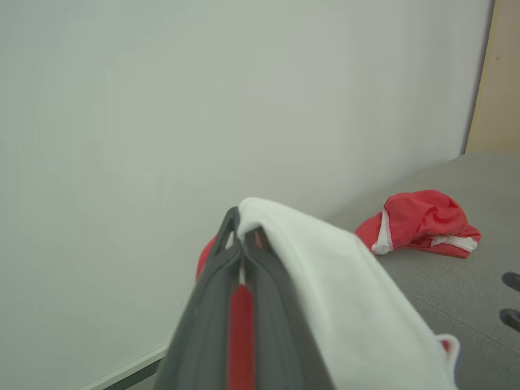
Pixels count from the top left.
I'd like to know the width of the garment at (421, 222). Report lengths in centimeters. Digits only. 11
